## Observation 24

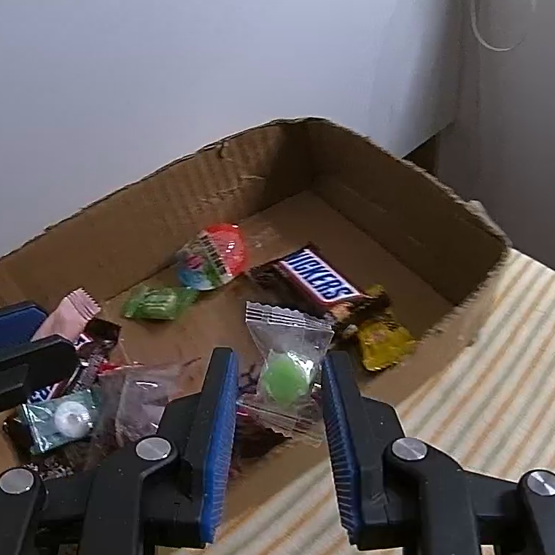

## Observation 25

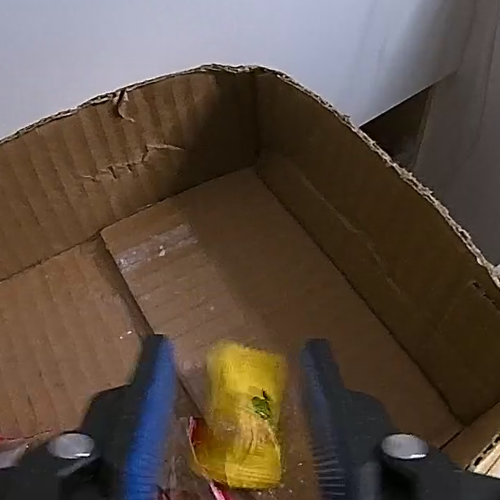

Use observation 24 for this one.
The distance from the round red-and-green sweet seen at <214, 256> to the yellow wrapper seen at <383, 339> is 0.11m.
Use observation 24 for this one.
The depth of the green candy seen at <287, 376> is 0.13m.
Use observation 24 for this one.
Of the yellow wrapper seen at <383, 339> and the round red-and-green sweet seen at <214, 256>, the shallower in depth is the yellow wrapper.
